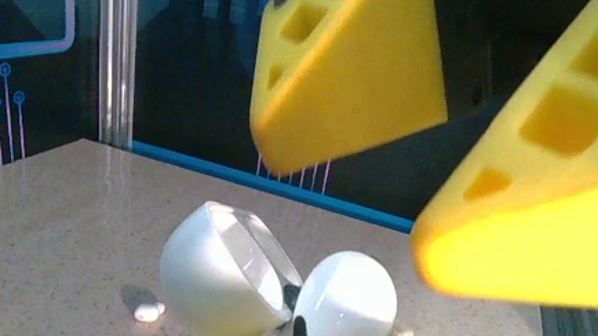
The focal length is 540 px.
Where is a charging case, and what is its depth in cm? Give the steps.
Pixel: (215, 274)
Edge pixels: (186, 218), (261, 335)
Span in the image = √((261 - 186)² + (335 - 218)²) = 139 px
True span ≈ 2.0 cm
Depth = focal length × true span / span in the image = 540 × 2.0 / 139 = 7.8 cm
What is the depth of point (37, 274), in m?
0.506
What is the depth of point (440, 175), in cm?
76.3
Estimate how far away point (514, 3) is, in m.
0.137
